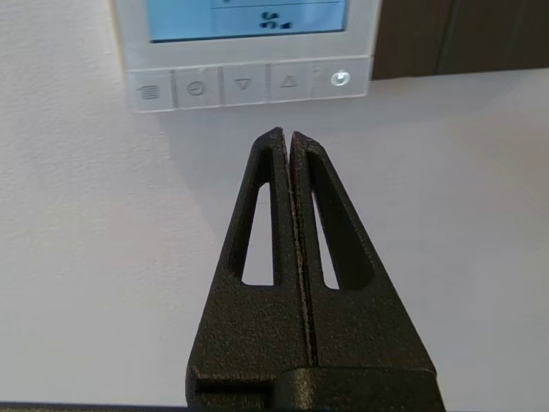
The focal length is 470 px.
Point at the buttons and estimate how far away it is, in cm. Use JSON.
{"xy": [242, 85], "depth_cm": 15.5}
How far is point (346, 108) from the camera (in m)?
0.182
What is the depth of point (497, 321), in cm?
28.2
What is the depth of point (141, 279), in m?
0.225
